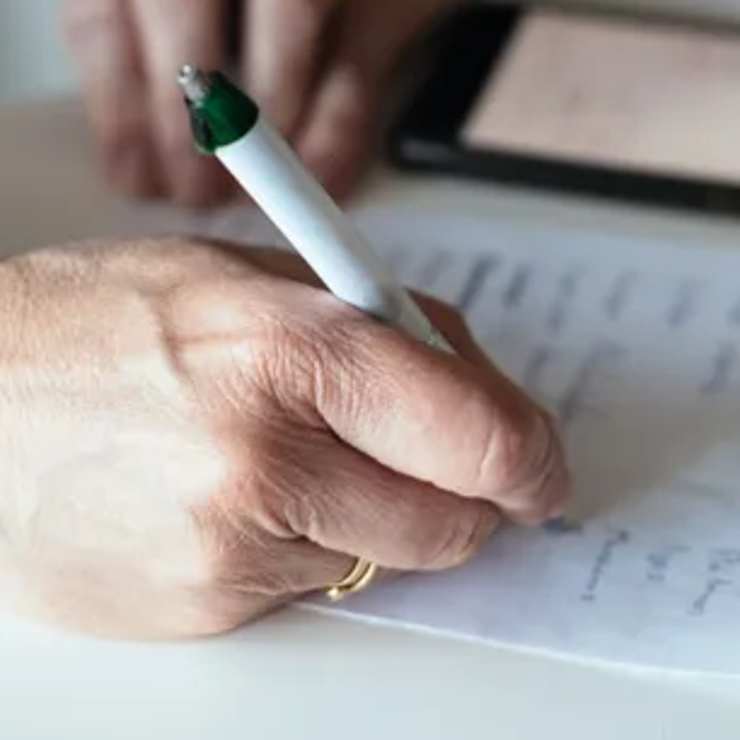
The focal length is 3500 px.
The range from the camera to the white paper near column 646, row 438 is 69.7 centimetres.
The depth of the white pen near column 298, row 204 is 63.5 centimetres.
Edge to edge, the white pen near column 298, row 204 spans 1.1 centimetres.
